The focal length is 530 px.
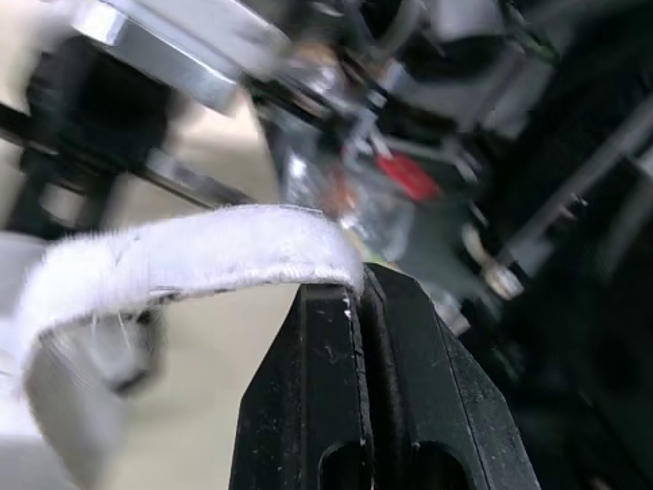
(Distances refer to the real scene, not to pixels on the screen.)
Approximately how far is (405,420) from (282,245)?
0.110 ft

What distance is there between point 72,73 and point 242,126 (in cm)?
20.4

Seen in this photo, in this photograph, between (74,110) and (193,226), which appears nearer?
(193,226)

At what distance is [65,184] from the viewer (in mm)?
171

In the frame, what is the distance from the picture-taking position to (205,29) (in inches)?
5.07

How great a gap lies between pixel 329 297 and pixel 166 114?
123 millimetres

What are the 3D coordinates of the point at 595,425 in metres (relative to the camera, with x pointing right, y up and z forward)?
(0.145, -0.097, 0.290)

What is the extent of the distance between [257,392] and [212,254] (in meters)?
0.025

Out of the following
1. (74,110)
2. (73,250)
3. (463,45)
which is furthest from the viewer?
(463,45)

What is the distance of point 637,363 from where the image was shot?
262 millimetres

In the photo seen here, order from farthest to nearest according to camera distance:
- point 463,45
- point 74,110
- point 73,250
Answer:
1. point 463,45
2. point 74,110
3. point 73,250

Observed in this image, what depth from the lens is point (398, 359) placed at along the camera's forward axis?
67 millimetres

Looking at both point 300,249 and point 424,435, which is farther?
point 300,249

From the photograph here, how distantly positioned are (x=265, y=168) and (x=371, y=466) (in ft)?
0.959

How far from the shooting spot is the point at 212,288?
0.080 meters

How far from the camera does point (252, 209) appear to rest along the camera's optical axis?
0.287 feet

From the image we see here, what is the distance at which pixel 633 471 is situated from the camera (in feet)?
0.874

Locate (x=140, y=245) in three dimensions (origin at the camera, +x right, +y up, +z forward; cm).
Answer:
(-3.0, 0.0, 8.3)

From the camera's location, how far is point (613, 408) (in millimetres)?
275

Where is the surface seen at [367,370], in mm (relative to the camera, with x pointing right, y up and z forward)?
(6, -18, 75)

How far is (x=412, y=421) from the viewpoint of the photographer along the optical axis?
6.0 centimetres

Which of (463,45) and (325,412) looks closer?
(325,412)
